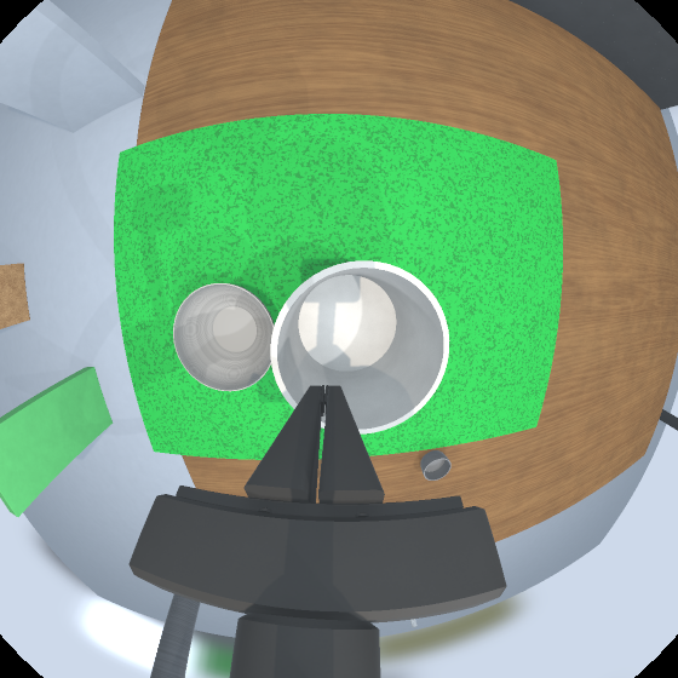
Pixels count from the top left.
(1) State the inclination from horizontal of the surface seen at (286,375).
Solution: about 87 deg
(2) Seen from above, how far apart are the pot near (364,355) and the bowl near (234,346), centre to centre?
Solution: about 11.5 cm
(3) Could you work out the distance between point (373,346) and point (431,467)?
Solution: about 19.3 cm
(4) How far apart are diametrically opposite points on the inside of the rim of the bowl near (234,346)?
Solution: about 9.7 cm
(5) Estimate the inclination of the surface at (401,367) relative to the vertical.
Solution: about 4 deg
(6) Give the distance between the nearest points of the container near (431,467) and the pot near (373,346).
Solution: about 14.4 cm
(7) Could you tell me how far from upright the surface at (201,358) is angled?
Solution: about 33 deg
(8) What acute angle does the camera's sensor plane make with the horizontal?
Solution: about 15 deg
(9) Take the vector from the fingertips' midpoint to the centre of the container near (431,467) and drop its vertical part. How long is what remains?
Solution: about 22.2 cm
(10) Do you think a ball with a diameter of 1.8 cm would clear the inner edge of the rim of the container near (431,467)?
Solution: yes
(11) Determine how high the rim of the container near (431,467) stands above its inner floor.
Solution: about 1.6 cm
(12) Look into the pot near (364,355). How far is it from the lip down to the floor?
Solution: about 10.0 cm
